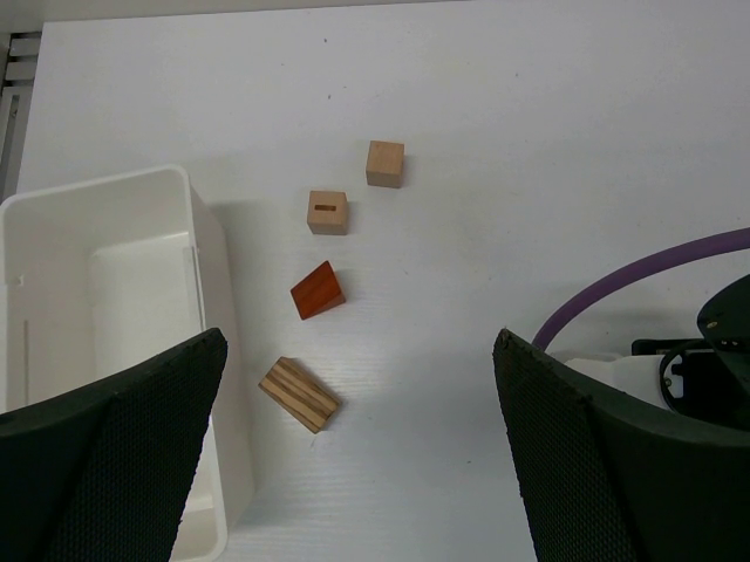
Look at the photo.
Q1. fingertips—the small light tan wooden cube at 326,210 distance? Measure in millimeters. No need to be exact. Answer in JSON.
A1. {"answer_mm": 254}

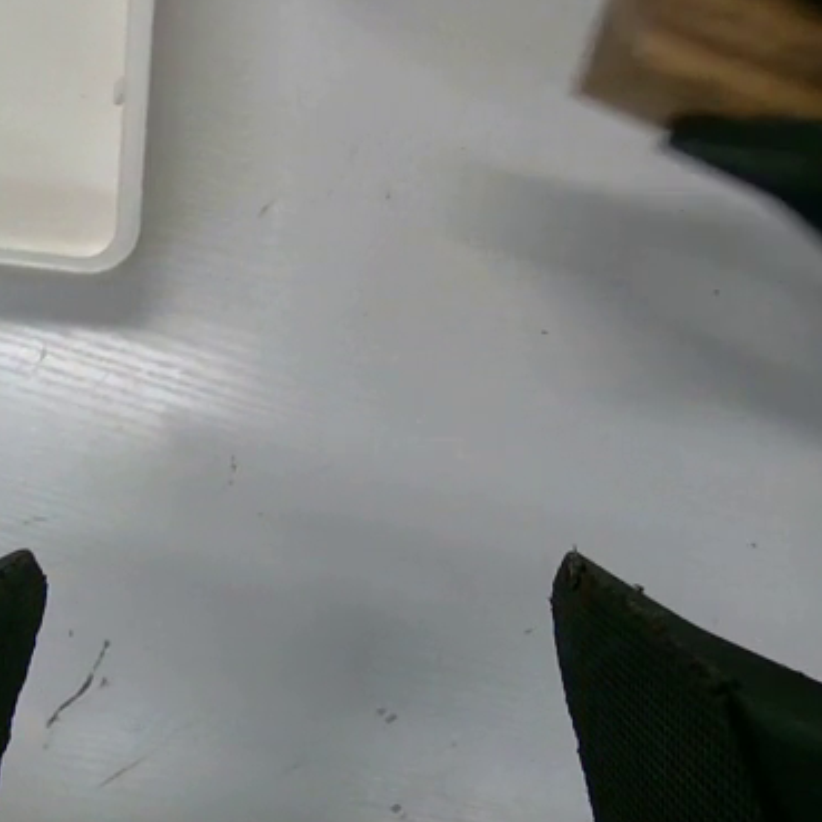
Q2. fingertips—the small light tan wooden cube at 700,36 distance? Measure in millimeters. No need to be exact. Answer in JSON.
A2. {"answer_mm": 151}

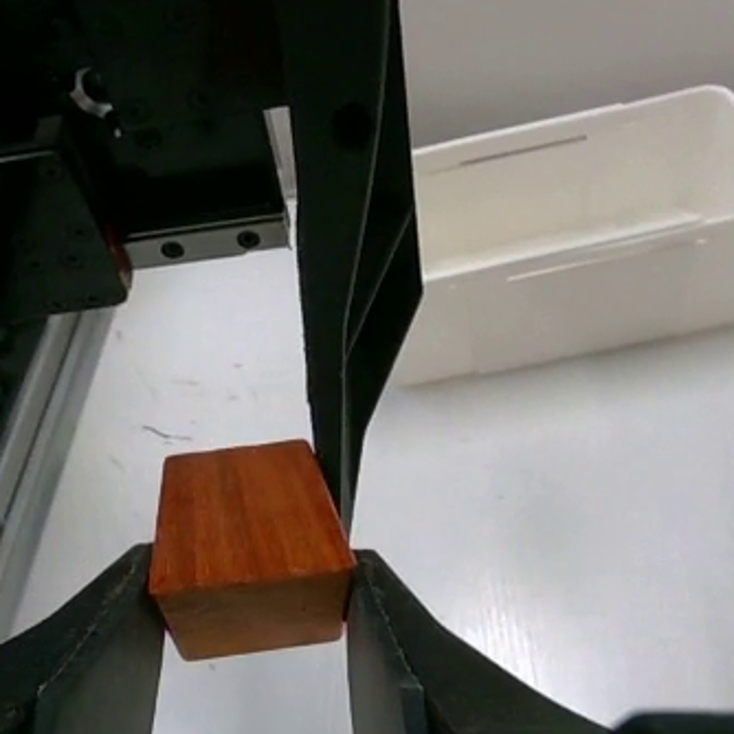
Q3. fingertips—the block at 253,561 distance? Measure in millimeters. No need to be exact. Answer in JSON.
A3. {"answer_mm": 15}

